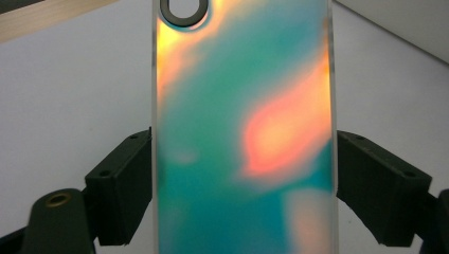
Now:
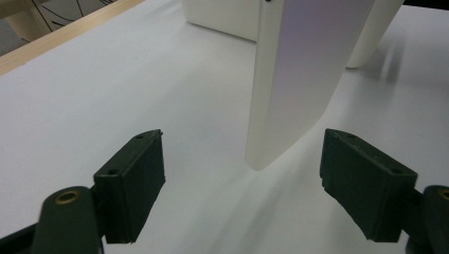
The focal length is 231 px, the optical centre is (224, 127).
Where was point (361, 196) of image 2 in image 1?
on the gripper
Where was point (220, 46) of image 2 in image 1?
[340, 22]
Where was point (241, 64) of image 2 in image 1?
[361, 47]
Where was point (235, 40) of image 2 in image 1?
[357, 20]
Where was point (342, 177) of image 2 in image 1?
on the gripper
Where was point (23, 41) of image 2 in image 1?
out of view
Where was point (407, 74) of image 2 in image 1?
out of view
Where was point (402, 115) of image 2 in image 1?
out of view
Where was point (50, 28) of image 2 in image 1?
out of view
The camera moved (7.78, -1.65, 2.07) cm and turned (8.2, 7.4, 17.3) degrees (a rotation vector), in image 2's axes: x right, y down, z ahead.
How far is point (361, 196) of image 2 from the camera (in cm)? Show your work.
In image 1: it moves with the camera, so can't triangulate
Depth by eye ≈ 6.6 cm
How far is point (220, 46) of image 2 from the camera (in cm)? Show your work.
In image 1: (340, 22)
Lens distortion: small
Without the rotation = (340, 22) rotated by (-8.2, -7.4, -17.3) degrees = (272, 41)
Parallax in x = 272 - 220 = 52 px
Pixels from centre = 272 - 224 = 48 px
Depth = (focal length · move right - pixels from centre · move ahead) / parallax = (231 · 7.78 - 48 · 2.07) / 52 = (1797.18 - 99.36) / 52 = 1697.82 / 52 = 32.7 cm
